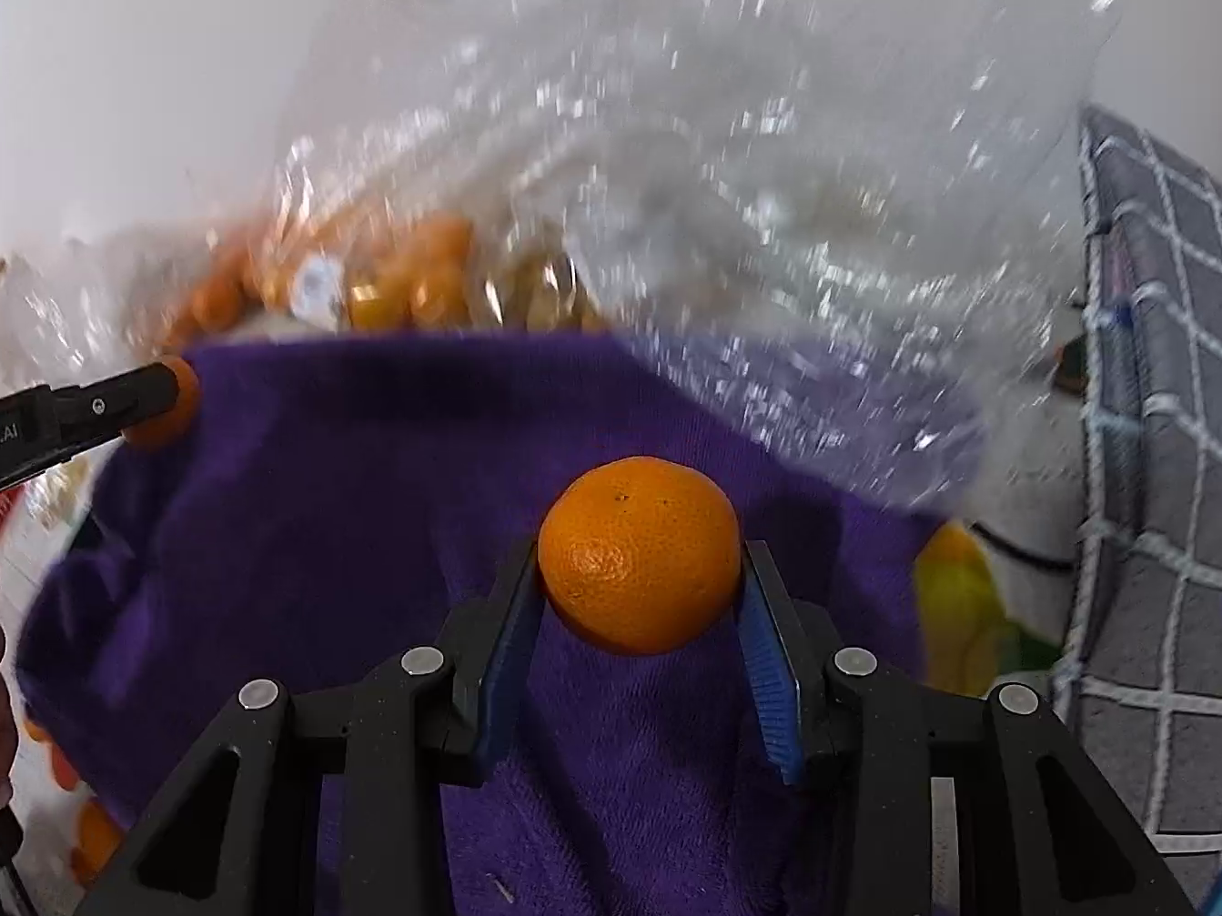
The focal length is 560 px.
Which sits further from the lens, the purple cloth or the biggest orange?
purple cloth

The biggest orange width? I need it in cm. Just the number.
4.0

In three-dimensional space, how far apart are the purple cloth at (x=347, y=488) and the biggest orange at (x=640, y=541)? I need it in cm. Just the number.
15.0

